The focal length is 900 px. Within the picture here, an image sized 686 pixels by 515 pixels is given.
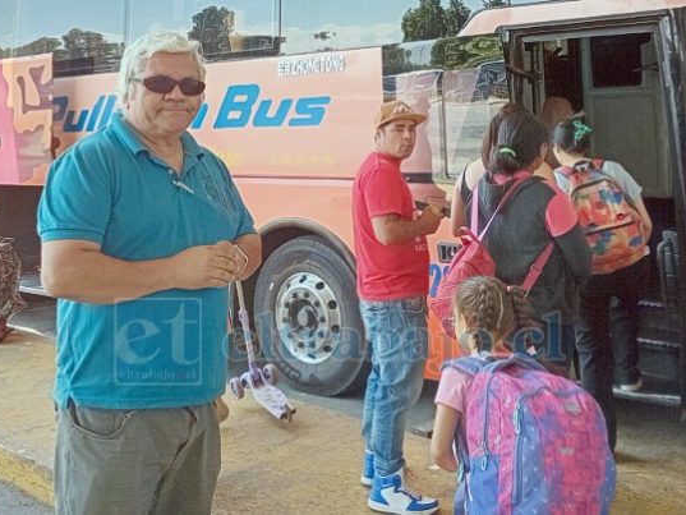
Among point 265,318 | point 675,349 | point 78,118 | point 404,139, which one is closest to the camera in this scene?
point 404,139

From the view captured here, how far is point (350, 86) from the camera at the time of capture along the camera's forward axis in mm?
5336

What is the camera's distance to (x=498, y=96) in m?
4.67

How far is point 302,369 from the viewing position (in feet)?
19.2

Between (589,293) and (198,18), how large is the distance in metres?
3.55

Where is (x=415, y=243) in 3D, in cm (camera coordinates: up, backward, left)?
(6, -384, -31)

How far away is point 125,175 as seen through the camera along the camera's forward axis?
88.9 inches

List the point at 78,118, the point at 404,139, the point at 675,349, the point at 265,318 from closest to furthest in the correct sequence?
the point at 404,139 < the point at 675,349 < the point at 265,318 < the point at 78,118

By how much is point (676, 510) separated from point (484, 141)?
176cm

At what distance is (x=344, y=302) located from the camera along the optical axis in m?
5.54

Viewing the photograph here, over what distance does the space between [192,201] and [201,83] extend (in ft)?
1.02

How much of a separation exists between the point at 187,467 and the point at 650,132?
195 inches

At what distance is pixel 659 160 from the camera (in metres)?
6.31

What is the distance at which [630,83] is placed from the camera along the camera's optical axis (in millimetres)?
6422

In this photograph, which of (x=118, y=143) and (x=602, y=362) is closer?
(x=118, y=143)

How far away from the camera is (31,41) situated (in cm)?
804

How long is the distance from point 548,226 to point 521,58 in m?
1.67

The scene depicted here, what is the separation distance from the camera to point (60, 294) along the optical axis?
2.21 m

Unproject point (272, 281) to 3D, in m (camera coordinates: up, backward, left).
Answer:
(-0.16, -5.97, 0.47)

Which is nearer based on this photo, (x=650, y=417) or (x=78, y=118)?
(x=650, y=417)

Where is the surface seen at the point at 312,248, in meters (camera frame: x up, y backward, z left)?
(0.06, -5.71, 0.20)

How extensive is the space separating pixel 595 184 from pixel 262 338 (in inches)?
109

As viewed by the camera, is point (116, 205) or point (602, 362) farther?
point (602, 362)
